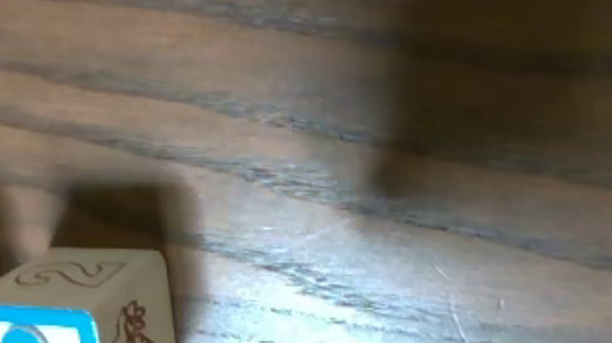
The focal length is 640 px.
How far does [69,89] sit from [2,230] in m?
0.039

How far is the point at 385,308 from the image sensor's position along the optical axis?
12.9cm

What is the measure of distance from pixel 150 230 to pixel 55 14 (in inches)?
1.89

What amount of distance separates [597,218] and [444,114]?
0.110 ft

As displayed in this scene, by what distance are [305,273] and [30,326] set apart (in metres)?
0.053

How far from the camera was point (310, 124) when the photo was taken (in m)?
0.123

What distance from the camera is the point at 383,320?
0.130 m

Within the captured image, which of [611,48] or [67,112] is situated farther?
[67,112]

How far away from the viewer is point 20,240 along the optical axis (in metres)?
0.143

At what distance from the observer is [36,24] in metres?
0.130

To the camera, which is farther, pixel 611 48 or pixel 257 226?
pixel 257 226

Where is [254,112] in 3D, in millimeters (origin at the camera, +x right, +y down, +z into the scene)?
(-10, -11, 125)

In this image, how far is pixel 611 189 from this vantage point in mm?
115

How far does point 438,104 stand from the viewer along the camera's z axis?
0.386 ft

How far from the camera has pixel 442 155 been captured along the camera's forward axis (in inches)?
4.71

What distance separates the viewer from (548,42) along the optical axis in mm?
112

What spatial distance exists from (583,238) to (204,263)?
0.075 m

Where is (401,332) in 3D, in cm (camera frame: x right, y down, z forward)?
(1.9, 3.3, 12.9)

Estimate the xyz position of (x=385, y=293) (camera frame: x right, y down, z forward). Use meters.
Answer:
(0.016, 0.025, 0.128)

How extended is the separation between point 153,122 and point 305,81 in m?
0.033
